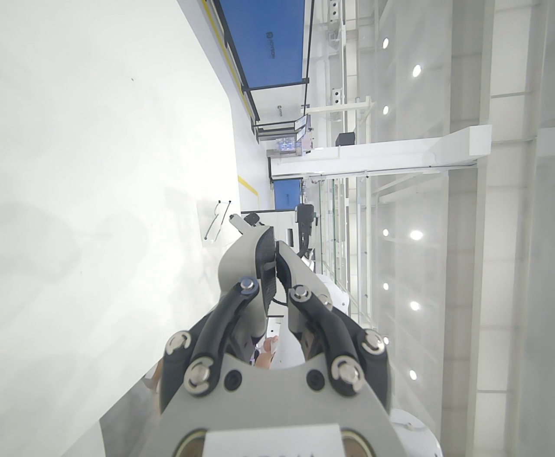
Is it point x=347, y=218 or point x=481, y=389 that's closer to the camera?
a) point x=481, y=389
b) point x=347, y=218
=> a) point x=481, y=389
Is it point x=409, y=194 or point x=192, y=181 that's closer to the camera?
a) point x=192, y=181
b) point x=409, y=194
=> a) point x=192, y=181
Is it point x=298, y=87 or point x=102, y=53 that's closer to the camera?
a) point x=102, y=53
b) point x=298, y=87
=> a) point x=102, y=53
camera to point x=341, y=163 distance pls
a) 2.9 m
b) 1.4 m
=> a) 2.9 m
Length of the straight line joining point x=102, y=53 and point x=347, y=218?
a) 12.2 m
b) 4.9 m
c) 7.7 m
=> b) 4.9 m
Could you tell me how far apart point x=298, y=87 and point x=341, y=163 really are?
a) 0.1 m
b) 0.5 m
c) 1.1 m
d) 0.3 m
=> c) 1.1 m
